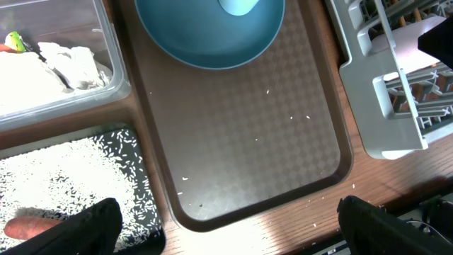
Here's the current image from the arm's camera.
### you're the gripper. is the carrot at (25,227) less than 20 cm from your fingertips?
No

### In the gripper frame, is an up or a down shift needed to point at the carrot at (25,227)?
Down

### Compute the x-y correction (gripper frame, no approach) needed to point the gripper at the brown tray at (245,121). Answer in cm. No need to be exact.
Right 3 cm, then down 8 cm

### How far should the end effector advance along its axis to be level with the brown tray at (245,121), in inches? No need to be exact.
10 in

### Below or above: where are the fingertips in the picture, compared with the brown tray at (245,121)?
Below

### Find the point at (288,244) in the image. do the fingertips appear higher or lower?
Higher

